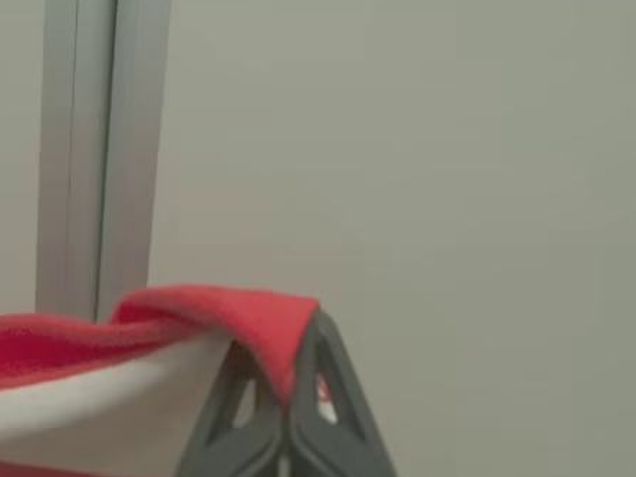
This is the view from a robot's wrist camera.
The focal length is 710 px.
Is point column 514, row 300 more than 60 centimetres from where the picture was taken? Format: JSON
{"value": false}
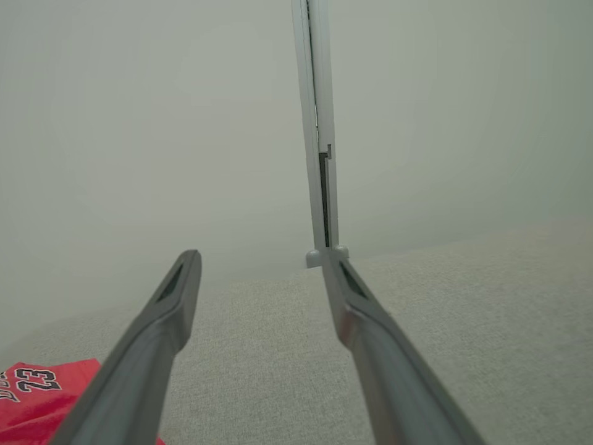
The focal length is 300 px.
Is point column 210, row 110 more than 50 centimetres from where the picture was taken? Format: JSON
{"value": true}
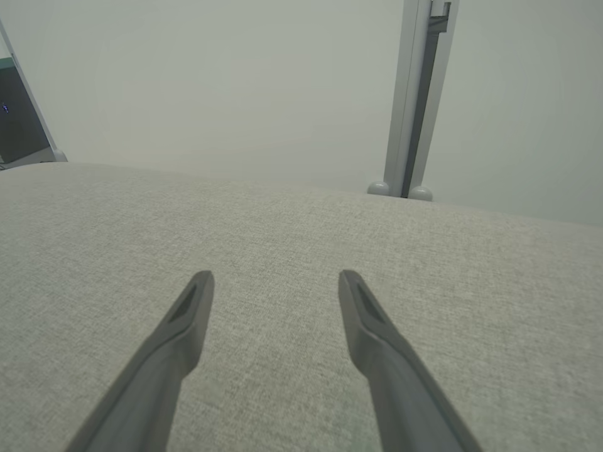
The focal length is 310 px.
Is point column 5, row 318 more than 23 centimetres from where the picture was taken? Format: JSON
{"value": false}
